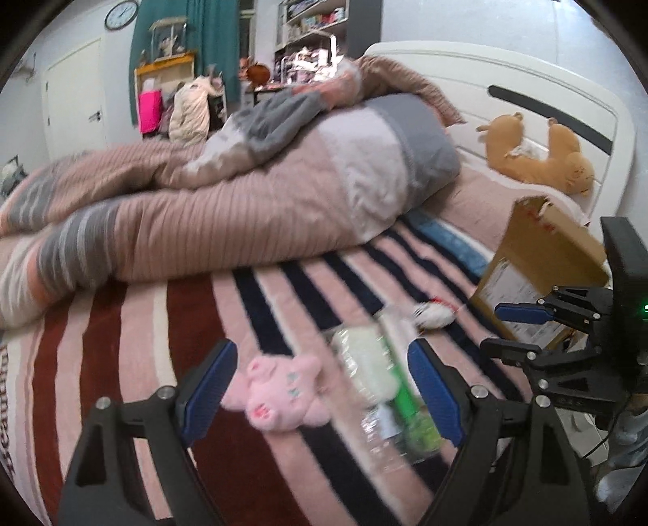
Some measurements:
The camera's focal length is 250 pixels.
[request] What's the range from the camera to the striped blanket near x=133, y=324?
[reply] approximately 10.3 inches
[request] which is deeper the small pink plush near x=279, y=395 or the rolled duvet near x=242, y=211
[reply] the rolled duvet
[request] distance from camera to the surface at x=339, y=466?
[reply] approximately 6.7 inches
